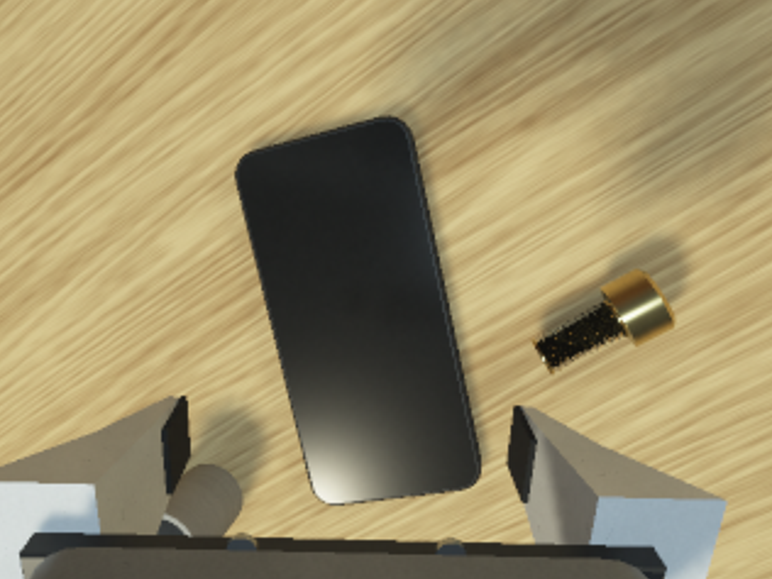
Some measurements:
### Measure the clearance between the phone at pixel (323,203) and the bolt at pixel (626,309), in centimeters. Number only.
2.9

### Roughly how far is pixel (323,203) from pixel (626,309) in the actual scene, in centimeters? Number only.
11.8

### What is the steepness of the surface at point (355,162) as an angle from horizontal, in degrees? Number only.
0

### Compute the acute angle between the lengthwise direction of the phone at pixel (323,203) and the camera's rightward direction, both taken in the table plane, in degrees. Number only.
77

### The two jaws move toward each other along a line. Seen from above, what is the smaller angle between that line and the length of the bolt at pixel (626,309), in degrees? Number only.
34

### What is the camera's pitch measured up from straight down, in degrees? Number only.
12

